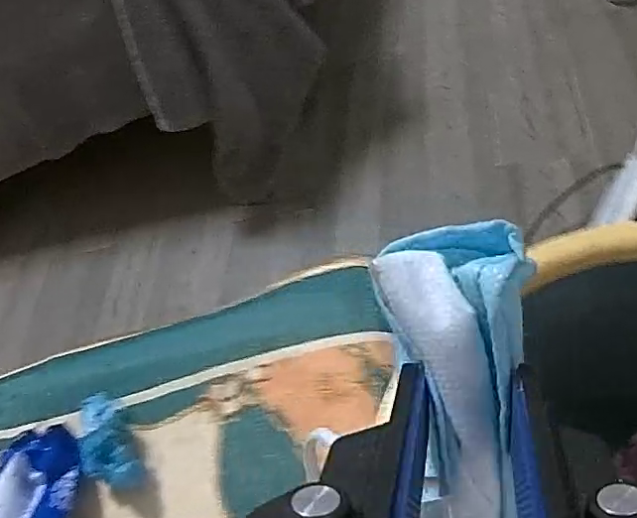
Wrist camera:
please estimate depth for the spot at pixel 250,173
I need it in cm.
84.4 cm
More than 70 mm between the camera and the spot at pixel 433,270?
yes
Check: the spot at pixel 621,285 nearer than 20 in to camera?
yes
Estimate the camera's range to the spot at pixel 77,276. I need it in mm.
925 mm
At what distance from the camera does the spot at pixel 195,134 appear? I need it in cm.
101.4 cm
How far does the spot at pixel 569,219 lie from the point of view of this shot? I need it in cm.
63.4 cm
